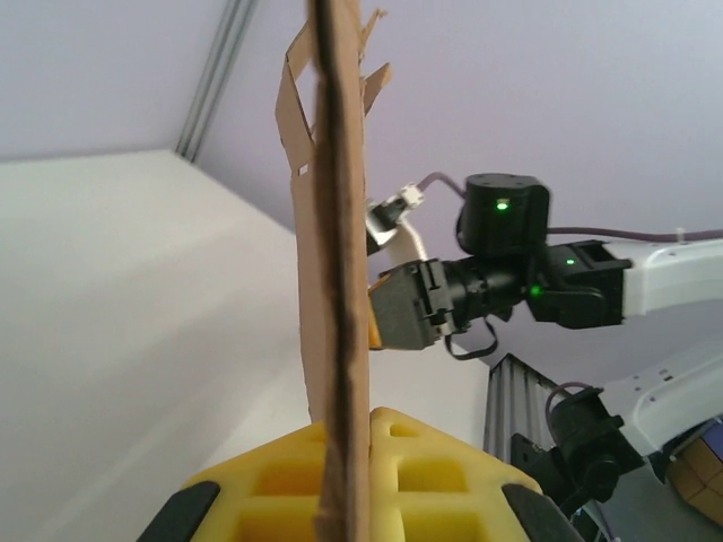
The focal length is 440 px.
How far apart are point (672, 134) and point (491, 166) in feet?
0.815

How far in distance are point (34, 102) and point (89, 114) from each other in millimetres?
90

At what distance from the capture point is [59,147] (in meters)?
0.621

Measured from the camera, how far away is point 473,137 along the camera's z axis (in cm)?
70.2

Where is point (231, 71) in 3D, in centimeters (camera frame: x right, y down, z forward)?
(-23.3, -36.6, 80.9)

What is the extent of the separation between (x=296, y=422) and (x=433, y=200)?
0.453m

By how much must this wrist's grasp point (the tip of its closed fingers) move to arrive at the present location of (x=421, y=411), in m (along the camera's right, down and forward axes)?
(0.081, 0.146, 0.476)

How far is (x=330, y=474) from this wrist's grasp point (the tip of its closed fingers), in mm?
27

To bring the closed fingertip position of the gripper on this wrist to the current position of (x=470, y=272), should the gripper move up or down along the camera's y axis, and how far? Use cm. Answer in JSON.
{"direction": "up", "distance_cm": 3.3}

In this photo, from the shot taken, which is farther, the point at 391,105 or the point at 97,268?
the point at 391,105

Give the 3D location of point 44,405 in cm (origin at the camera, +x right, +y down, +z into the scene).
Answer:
(-24.4, 10.5, 34.1)

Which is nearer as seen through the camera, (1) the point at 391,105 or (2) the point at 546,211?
(2) the point at 546,211

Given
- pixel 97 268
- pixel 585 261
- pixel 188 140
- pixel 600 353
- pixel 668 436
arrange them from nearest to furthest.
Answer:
pixel 585 261, pixel 668 436, pixel 97 268, pixel 600 353, pixel 188 140

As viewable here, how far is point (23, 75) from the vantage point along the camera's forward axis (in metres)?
0.511

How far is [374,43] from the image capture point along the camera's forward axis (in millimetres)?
698

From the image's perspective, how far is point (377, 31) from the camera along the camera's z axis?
27.18 inches

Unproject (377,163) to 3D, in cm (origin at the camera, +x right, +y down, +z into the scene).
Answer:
(3.5, -18.5, 76.0)

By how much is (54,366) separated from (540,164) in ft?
2.206

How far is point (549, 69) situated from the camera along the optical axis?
63.9 cm

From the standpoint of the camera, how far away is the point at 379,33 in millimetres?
691

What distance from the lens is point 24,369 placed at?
357 mm

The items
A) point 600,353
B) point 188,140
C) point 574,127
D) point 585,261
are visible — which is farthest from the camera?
point 188,140

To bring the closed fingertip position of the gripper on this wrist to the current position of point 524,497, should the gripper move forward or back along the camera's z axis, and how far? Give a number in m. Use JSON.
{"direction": "back", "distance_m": 0.033}

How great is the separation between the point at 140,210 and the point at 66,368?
12.34 inches

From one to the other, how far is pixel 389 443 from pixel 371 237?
32.1cm

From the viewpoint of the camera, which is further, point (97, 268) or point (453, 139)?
point (453, 139)

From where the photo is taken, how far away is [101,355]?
0.404 metres
